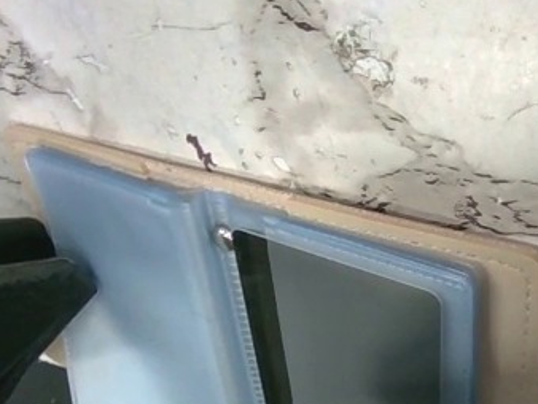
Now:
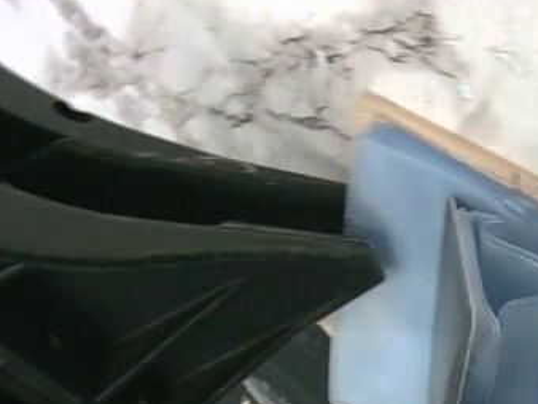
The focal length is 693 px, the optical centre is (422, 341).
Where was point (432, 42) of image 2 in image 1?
[33, 66]
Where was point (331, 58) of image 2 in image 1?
out of view
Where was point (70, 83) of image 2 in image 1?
out of view
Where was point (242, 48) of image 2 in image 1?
out of view
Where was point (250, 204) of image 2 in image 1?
out of view
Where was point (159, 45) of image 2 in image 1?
out of view
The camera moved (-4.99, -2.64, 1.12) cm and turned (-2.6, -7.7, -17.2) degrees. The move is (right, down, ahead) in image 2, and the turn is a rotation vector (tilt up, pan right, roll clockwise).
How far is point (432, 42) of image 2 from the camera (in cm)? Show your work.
Match in image 1: (33, 66)
Lens distortion: small
Corrected for the turn = (33, 66) rotated by (2.6, 7.7, 17.2) degrees = (237, -41)
Parallax in x = 237 - 432 = -195 px
Pixels from centre = 237 - 422 = -185 px
Depth = (focal length × move right - pixels from centre × move ahead) / parallax = (693 × (-4.99) - (-185) × 1.12) / (-195) = (-3458.07 - (-207.2)) / (-195) = -3250.87 / (-195) = 16.7 cm
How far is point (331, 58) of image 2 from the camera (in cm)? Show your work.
Match in image 1: out of view, so can't triangulate
Depth ≈ 19.3 cm
